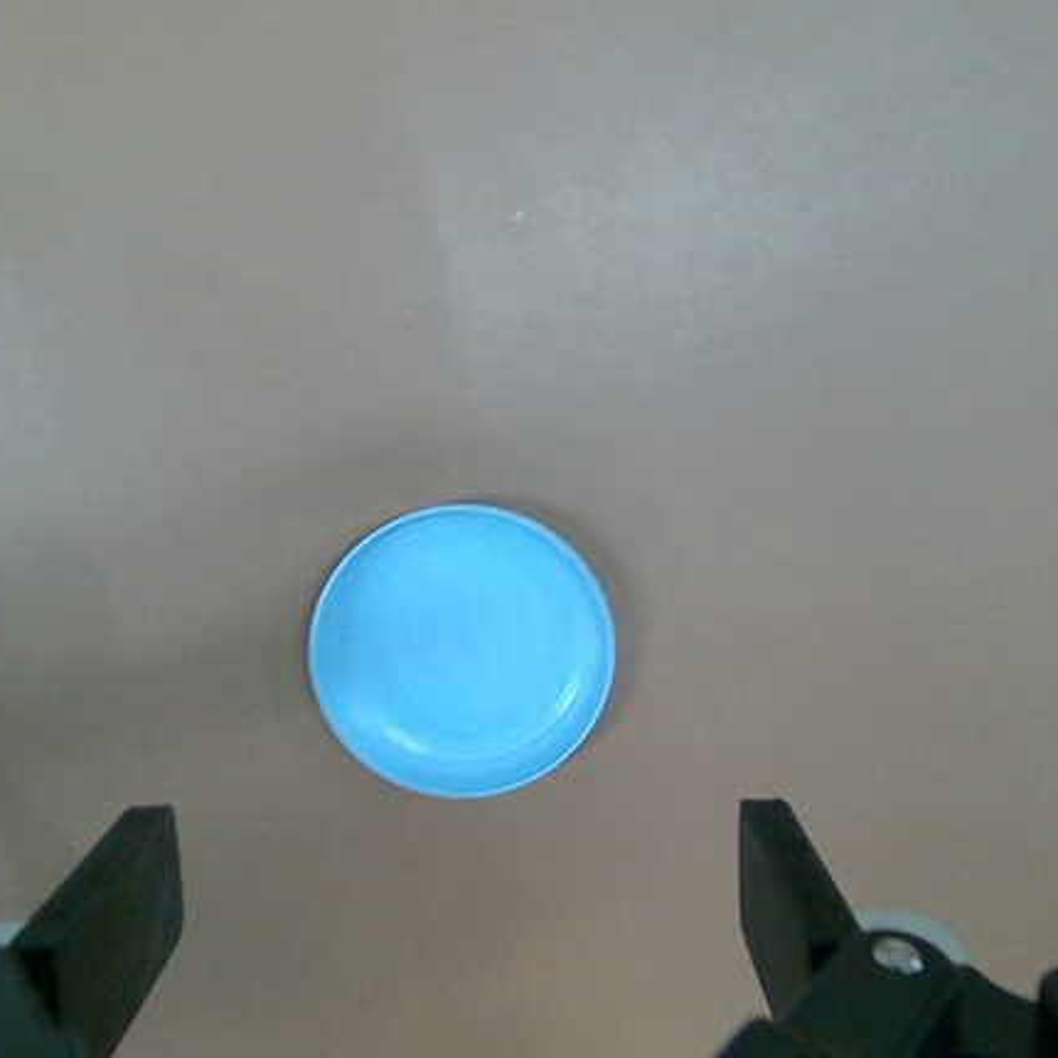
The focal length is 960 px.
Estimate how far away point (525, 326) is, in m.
0.612
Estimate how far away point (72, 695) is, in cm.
64.9
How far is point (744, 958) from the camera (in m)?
0.681
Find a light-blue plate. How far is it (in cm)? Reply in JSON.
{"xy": [458, 633], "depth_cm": 63.6}
